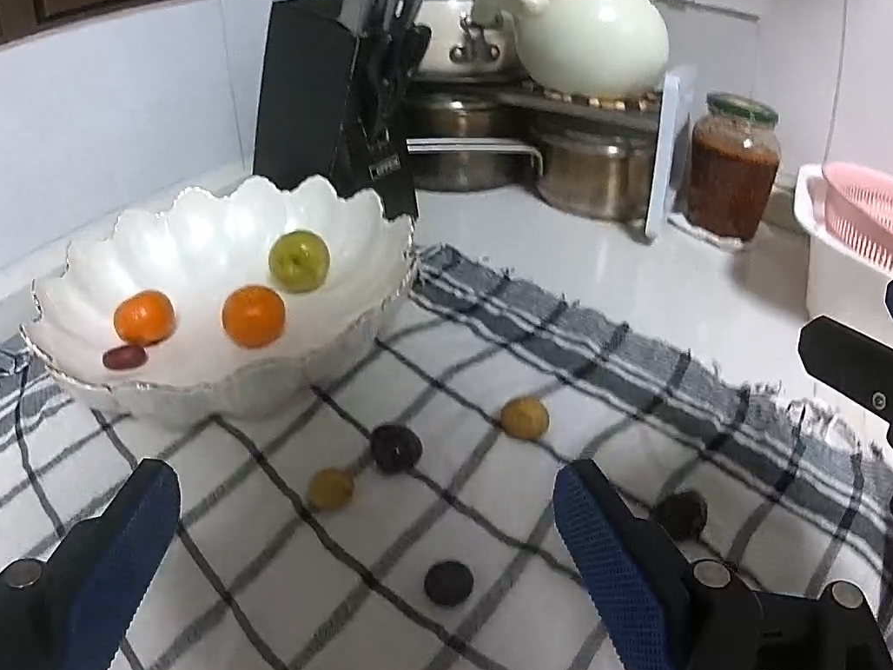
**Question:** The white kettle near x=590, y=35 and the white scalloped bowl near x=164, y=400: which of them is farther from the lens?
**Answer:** white kettle

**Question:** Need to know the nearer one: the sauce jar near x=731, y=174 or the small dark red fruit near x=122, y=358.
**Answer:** small dark red fruit

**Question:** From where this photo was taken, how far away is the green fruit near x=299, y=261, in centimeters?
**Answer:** 40.3

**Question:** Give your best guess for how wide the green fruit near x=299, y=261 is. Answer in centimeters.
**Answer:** 4.8

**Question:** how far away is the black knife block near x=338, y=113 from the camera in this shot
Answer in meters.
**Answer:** 0.424

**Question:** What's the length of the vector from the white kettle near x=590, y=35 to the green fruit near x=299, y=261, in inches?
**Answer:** 12.8

